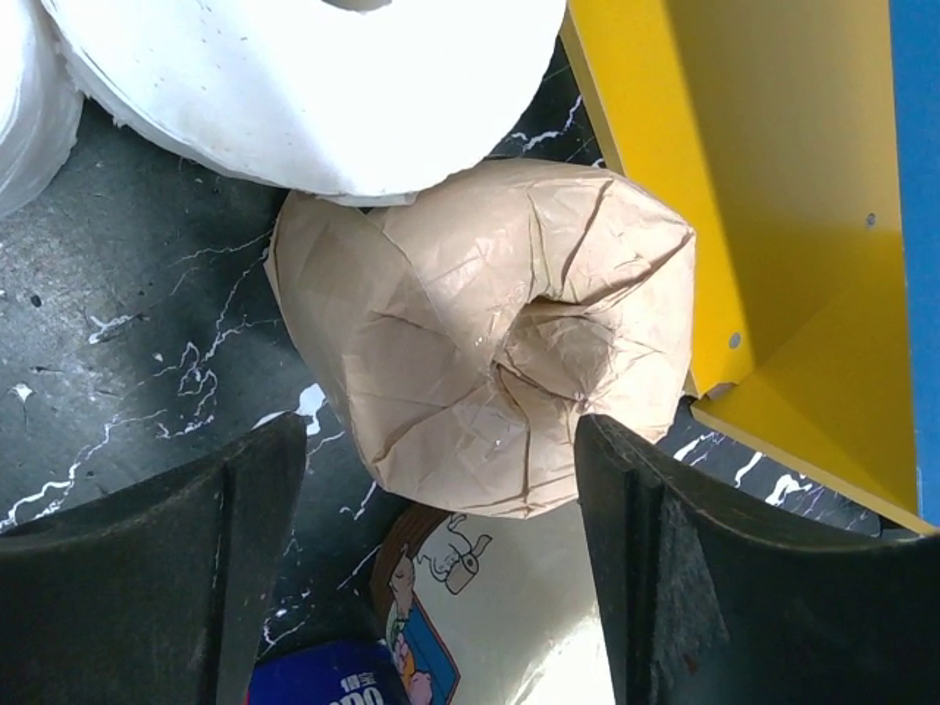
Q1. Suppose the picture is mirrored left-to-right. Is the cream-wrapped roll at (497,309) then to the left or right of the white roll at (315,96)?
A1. left

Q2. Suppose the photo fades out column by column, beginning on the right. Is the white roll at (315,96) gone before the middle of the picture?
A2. no

